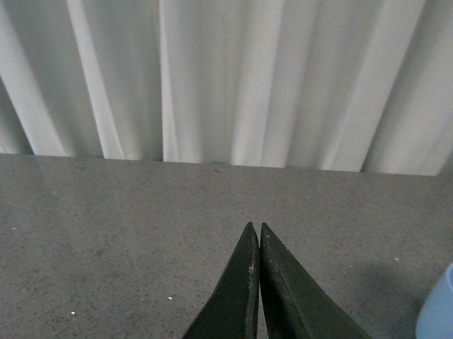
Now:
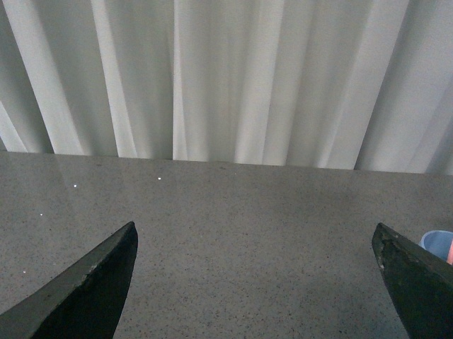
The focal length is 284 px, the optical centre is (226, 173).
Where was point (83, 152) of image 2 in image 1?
[65, 152]
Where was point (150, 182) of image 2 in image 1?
[137, 188]
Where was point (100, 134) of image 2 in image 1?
[84, 133]
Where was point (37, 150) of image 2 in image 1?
[14, 151]
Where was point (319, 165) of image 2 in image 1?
[323, 167]
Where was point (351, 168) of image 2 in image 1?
[358, 170]
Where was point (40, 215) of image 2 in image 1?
[12, 229]
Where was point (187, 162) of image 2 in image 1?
[179, 164]
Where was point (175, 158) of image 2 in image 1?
[165, 159]
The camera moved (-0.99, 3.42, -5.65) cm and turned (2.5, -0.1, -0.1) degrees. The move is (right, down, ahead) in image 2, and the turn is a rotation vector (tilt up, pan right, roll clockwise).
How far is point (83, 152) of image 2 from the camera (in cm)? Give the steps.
Same point in image 1: (65, 152)
Lens distortion: small
Corrected for the turn = (65, 152) rotated by (-2.5, 0.1, 0.1) degrees = (66, 164)
Shift in x = 66 - 83 = -17 px
Pixels from centre = 66 - 226 = -160 px
Depth = (focal length * move right - pixels from centre * move ahead) / shift = (284 * (-0.99) - (-160) * (-5.65)) / (-17) = (-281.16 - 904) / (-17) = -1185.16 / (-17) = 69.7 cm
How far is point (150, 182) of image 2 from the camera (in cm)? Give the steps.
Same point in image 1: (137, 188)
Lens distortion: small
Corrected for the turn = (137, 188) rotated by (-2.5, 0.1, 0.1) degrees = (137, 200)
Shift in y = 200 - 182 = 18 px
Pixels from centre = 200 - 173 = 27 px
Depth = (focal length * move down - pixels from centre * move ahead) / shift = (284 * 3.42 - 27 * (-5.65)) / 18 = (971.28 - (-152.55)) / 18 = 1123.83 / 18 = 62.4 cm
